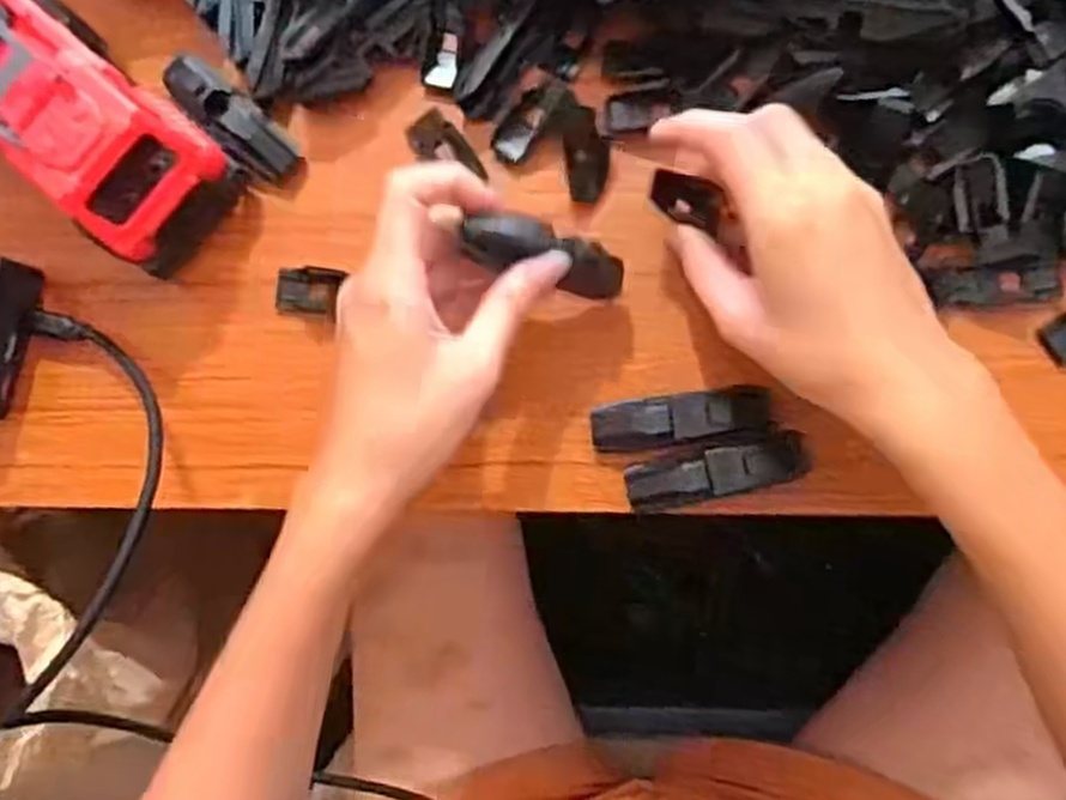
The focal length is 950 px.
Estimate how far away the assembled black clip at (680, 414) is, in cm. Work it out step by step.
Edge pixels: (591, 432), (770, 405)
True size ~ 7.5 cm
Size in the image = sqrt((770 - 591)**2 + (432 - 405)**2) = 181 px
Depth = focal length * true size / size in the image = 950 * 7.5 / 181 = 39.4 cm
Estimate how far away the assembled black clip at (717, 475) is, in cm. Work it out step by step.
Edge pixels: (626, 491), (808, 453)
True size ~ 7.6 cm
Size in the image = sqrt((808 - 626)**2 + (491 - 453)**2) = 186 px
Depth = focal length * true size / size in the image = 950 * 7.6 / 186 = 38.8 cm
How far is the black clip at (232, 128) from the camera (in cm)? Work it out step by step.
Edge pixels: (170, 61), (292, 178)
True size ~ 7.4 cm
Size in the image = sqrt((292 - 170)**2 + (178 - 61)**2) = 169 px
Depth = focal length * true size / size in the image = 950 * 7.4 / 169 = 41.6 cm
